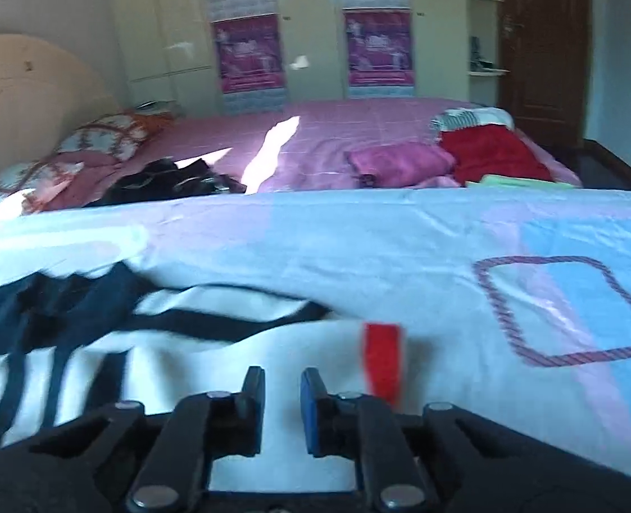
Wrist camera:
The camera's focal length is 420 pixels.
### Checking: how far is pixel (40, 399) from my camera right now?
7.2 in

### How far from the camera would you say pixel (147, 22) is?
82.7 in

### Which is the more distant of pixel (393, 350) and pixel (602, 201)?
Pixel (602, 201)

